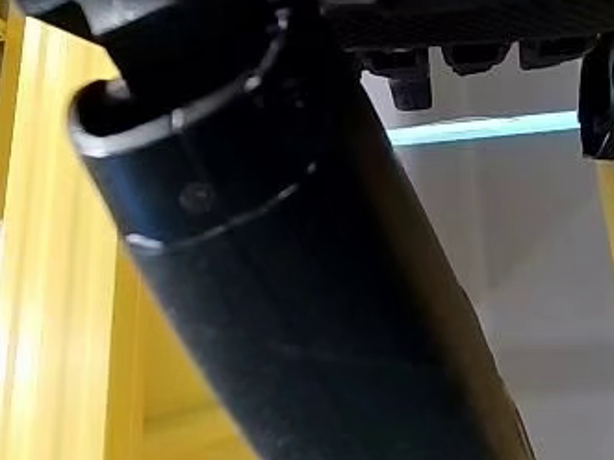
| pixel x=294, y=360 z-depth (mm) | 66 |
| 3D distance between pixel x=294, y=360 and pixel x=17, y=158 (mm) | 250 |
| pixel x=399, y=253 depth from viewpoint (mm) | 66 |
